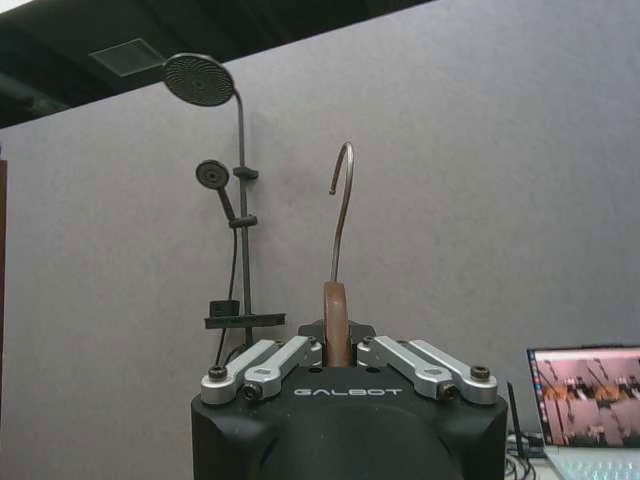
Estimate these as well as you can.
How far is the surface at 177,17 from me, looking through this camera? A rough figure will do.

10 feet

Find the real distance, not the image one, between the surface at 177,17 and the surface at 113,416. A rough figure will do.

10 feet

Distance of the surface at 113,416 from the lens? A rough figure will do.

5 feet

please estimate depth for the surface at 535,31
A rough figure will do.

4 feet

Which of these is closer to the viewer: the surface at 517,301 or the surface at 307,263?

the surface at 517,301

In three-dimensional space, how far apart are the surface at 307,263 and the surface at 623,226? A rough figure will do.

3 feet

What's the camera's distance to the surface at 623,226? A rough figure will do.

4 feet

Need depth of the surface at 216,49 from the camera. A rough figure will do.

11 feet

